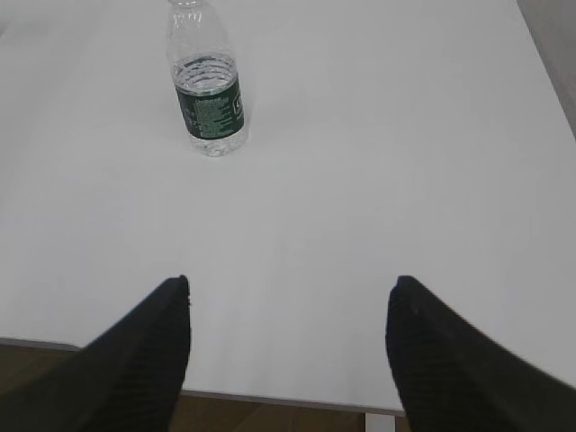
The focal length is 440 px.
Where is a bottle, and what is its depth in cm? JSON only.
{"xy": [201, 54], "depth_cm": 37.7}
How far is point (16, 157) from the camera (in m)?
0.454
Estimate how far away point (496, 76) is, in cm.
52.4
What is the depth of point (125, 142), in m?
0.466
